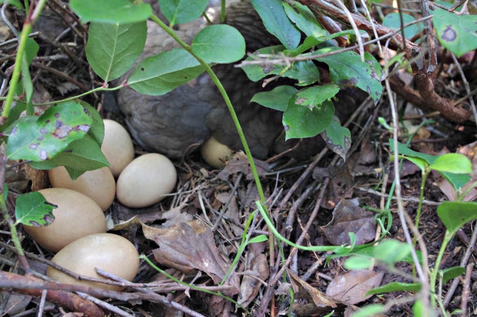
**The green leaf located at <48, 133> — depth?
[A] 221mm
[B] 324mm
[C] 476mm
[D] 698mm**
[B] 324mm

**Say the depth of the green stem located at <223, 96>.
[A] 717mm
[B] 354mm
[C] 1451mm**
[B] 354mm

**How far is the green leaf located at <48, 133> from the brown egg located at <98, 257>?
[A] 86mm
[B] 59mm**
[A] 86mm

**What is the depth value of the brown egg located at <98, 257>?
[A] 371mm
[B] 265mm**
[A] 371mm

**which one closer to camera, the spot at pixel <212, 263> or the spot at pixel <470, 72>?
[A] the spot at pixel <212, 263>
[B] the spot at pixel <470, 72>**
[A] the spot at pixel <212, 263>

**In this picture, how far from the camera is the dry oak leaf located at <191, 251>?
[A] 394mm
[B] 203mm
[C] 104mm
[D] 766mm**
[A] 394mm

